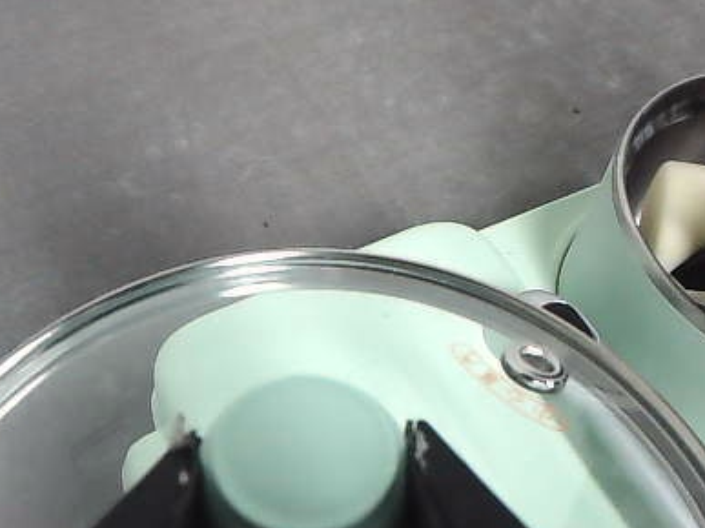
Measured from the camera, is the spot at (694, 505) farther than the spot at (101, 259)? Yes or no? No.
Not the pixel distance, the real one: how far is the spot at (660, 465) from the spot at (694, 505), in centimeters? Roughly 0.9 cm.
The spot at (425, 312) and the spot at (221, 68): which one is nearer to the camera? The spot at (425, 312).
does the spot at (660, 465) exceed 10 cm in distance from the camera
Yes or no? Yes.
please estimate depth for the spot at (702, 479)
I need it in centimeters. Roughly 15.8 cm.
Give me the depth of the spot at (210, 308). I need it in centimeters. Roughly 17.7 cm.
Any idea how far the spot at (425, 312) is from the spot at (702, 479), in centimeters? Roughly 6.1 cm.
